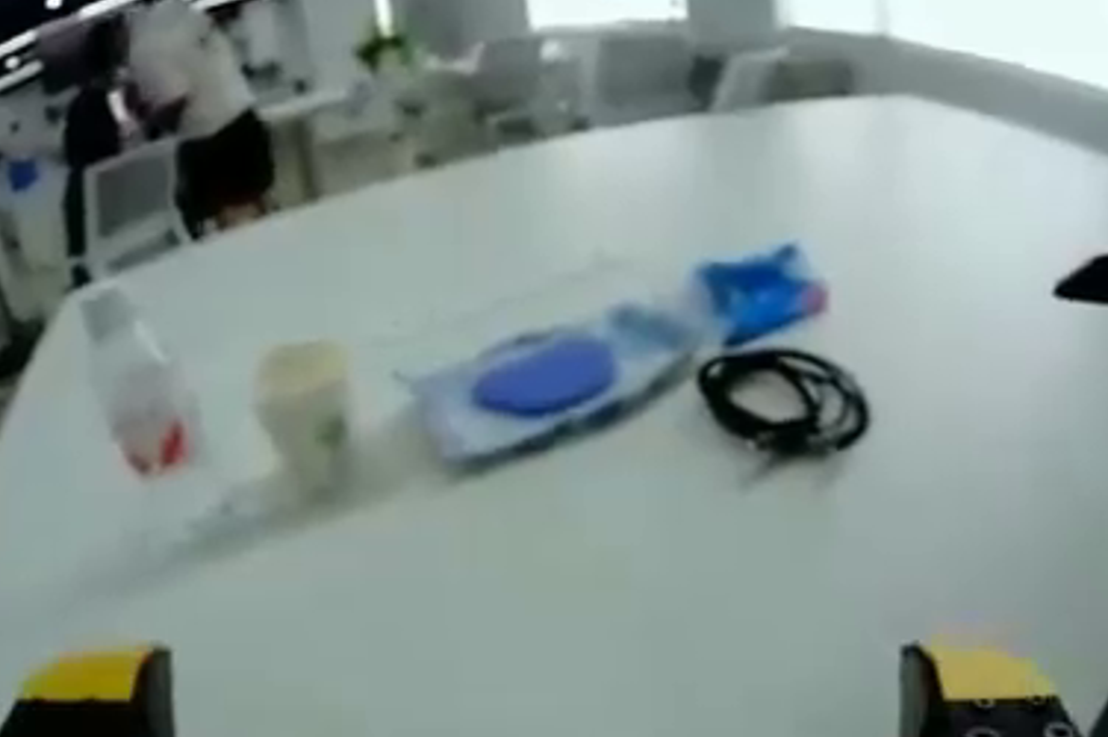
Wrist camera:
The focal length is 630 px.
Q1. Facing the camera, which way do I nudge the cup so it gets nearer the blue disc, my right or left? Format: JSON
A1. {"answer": "left"}

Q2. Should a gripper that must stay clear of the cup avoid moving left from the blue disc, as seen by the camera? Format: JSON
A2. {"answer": "yes"}

